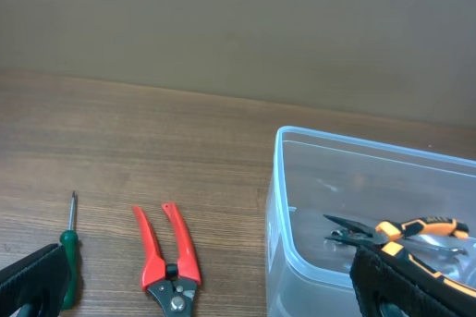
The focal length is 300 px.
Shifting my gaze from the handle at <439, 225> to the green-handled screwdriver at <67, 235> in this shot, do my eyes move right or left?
Left.
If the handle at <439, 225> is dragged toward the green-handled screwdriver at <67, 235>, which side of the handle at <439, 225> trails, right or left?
Right.
